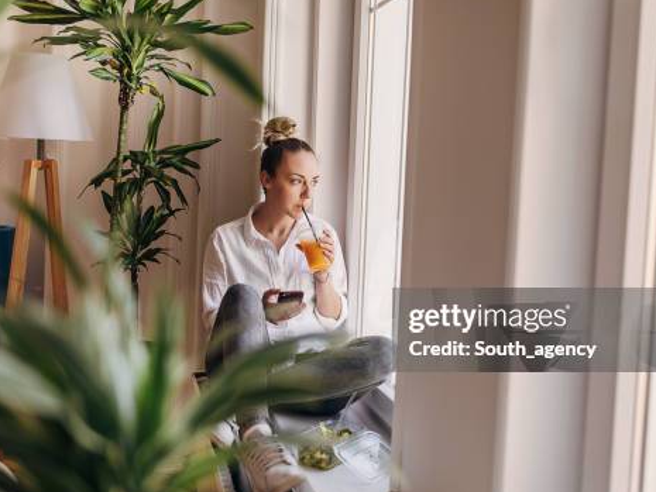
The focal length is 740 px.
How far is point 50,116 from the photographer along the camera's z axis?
242cm

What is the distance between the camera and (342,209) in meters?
2.41

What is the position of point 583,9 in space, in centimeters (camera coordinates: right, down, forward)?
(27, -25, 78)

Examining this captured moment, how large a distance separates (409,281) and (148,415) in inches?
29.5

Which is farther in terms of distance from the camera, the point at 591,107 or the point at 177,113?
the point at 177,113

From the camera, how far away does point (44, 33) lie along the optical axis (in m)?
3.16

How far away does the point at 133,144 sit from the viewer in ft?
10.1

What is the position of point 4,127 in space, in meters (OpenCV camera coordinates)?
(-1.07, -0.39, 2.43)

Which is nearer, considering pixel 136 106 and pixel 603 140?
pixel 603 140

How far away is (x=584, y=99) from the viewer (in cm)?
79

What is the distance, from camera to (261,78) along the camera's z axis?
8.65 ft

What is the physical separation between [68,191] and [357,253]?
59.3 inches

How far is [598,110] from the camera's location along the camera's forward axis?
80 cm

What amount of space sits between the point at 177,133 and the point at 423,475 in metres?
2.26

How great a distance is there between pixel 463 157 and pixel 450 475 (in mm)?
433

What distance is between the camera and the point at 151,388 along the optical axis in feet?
1.50

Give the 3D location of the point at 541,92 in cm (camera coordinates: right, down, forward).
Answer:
(22, -16, 78)

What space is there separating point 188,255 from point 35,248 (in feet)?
2.22

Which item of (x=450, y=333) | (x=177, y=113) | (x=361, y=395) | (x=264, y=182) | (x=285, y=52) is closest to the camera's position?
(x=450, y=333)

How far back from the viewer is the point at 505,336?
848 mm

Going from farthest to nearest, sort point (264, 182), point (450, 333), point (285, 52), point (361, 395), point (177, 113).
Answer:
point (177, 113) > point (285, 52) > point (264, 182) > point (361, 395) > point (450, 333)

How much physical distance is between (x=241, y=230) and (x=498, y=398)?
1419mm

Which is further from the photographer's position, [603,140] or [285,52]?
[285,52]
